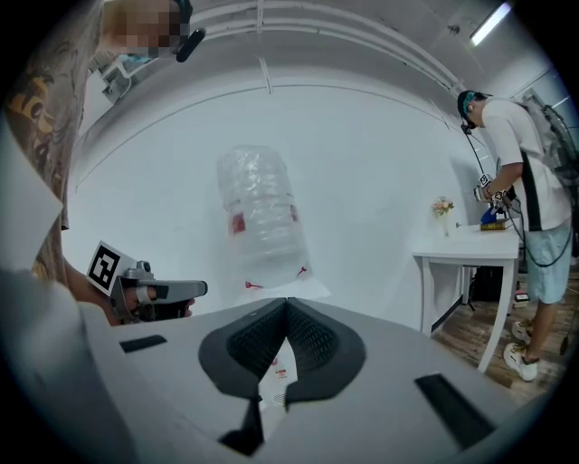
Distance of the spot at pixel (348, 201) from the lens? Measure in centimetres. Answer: 69.2 cm
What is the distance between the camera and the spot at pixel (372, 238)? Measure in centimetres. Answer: 68.0 cm
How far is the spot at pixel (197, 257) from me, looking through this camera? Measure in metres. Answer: 0.609 m
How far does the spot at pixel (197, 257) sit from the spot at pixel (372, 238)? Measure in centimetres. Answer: 92.5 cm
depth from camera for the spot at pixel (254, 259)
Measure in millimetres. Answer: 401 mm
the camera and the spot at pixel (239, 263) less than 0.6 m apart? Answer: yes
